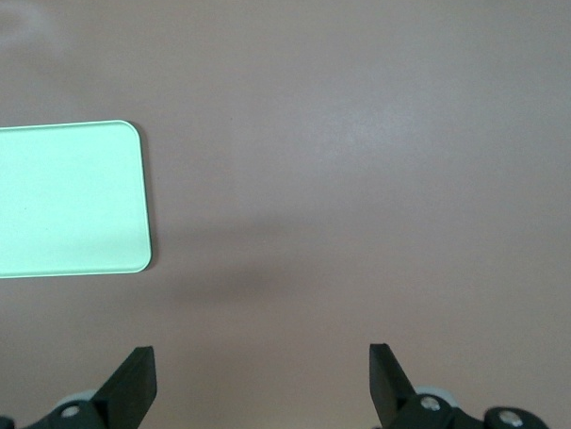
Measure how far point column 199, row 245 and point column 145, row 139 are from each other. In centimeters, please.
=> 20.4
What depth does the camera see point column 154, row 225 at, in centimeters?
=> 64.2
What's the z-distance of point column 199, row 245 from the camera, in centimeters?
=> 64.2
